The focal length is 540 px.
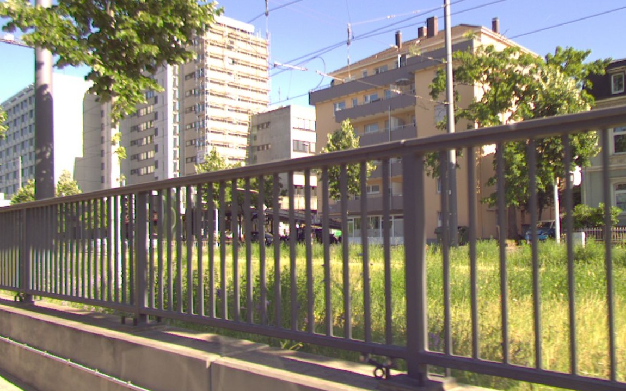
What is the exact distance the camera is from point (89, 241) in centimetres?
463

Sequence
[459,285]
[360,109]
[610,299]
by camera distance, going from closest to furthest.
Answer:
[610,299], [459,285], [360,109]

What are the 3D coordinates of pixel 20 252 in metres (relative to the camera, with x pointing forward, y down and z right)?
(5.88, 0.57, -2.93)

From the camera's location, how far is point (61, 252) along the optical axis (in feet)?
16.8

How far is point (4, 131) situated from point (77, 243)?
1282cm

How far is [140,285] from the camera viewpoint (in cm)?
754

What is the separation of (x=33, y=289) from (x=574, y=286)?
22.0 feet

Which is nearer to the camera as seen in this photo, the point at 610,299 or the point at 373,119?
the point at 610,299

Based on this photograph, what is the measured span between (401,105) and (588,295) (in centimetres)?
4111

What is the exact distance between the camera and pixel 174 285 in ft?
25.5

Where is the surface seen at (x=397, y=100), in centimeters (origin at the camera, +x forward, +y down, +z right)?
(4542, -778, 726)

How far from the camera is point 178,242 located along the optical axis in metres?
3.56

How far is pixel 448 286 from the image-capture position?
6.52 m

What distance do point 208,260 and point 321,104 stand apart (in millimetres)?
34396

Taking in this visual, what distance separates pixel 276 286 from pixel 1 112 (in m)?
9.92

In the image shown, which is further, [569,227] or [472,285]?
[569,227]

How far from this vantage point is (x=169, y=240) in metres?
3.67

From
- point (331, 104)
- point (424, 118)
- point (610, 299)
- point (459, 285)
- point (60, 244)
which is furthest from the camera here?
point (331, 104)

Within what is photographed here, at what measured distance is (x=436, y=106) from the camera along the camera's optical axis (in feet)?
140

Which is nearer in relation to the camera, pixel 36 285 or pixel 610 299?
pixel 610 299

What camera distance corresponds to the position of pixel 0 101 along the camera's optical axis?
16.0 metres

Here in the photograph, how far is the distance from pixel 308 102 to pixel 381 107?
11.1m

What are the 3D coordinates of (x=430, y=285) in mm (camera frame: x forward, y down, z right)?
(6992, 1155, 1558)
